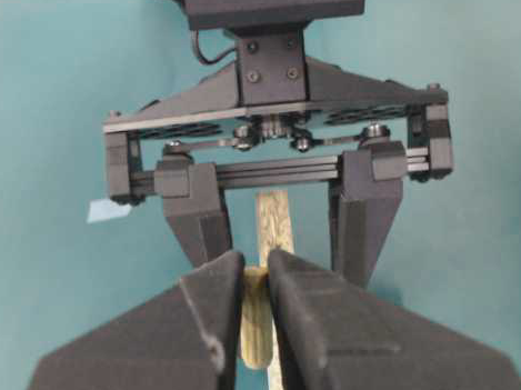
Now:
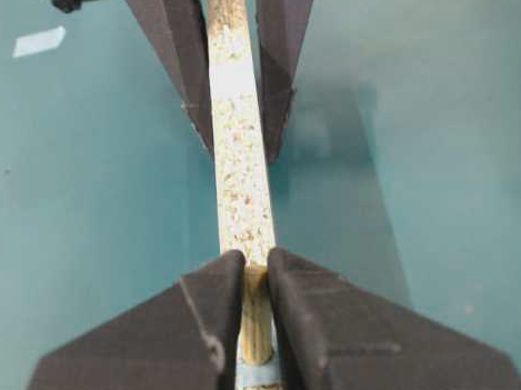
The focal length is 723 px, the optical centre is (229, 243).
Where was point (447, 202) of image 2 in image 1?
out of view
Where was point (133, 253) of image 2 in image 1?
out of view
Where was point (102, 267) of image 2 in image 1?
out of view
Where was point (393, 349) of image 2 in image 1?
on the gripper
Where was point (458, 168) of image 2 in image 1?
out of view
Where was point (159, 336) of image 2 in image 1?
on the gripper
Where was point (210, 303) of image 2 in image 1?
on the gripper
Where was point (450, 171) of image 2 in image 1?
out of view
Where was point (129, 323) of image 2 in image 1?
on the gripper
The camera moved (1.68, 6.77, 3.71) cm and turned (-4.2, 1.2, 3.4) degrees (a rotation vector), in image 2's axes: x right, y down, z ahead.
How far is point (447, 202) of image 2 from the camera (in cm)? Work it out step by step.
Same point in image 1: out of view, so can't triangulate
Depth by eye ~ 25.6 cm
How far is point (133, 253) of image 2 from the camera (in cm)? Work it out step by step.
Same point in image 1: out of view, so can't triangulate
Depth by eye ~ 26.6 cm
